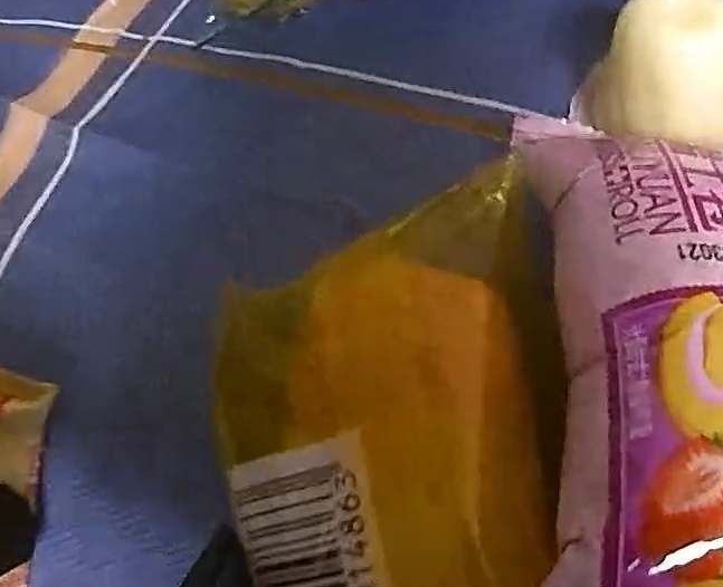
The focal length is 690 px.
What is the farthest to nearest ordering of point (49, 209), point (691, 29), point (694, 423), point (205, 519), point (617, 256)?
point (49, 209), point (205, 519), point (691, 29), point (617, 256), point (694, 423)

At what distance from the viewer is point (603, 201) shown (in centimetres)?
9.4

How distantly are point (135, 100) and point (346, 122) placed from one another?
7.6 cm

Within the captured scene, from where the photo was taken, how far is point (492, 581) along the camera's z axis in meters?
0.072

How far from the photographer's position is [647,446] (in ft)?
0.223

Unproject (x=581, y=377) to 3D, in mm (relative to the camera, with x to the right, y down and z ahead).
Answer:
(27, 10, 81)

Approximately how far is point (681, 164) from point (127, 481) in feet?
0.422

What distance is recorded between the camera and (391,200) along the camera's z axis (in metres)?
0.156

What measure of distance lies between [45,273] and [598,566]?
16.7cm

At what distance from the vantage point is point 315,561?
83 millimetres

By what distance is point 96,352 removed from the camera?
0.533 feet

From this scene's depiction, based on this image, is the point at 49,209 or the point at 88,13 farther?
the point at 88,13

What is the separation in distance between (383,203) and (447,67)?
44 mm

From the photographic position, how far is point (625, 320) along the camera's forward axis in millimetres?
79

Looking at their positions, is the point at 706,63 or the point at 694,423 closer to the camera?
the point at 694,423

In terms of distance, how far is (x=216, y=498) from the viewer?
137mm

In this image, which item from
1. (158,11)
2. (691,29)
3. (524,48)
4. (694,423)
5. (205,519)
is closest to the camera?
(694,423)

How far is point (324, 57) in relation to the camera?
18.4 centimetres

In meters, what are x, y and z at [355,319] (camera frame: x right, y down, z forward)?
(-0.001, 0.003, 0.090)

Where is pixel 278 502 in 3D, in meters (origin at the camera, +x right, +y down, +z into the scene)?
(-0.012, 0.028, 0.088)

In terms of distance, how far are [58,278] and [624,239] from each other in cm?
15.0

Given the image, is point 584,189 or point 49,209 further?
point 49,209
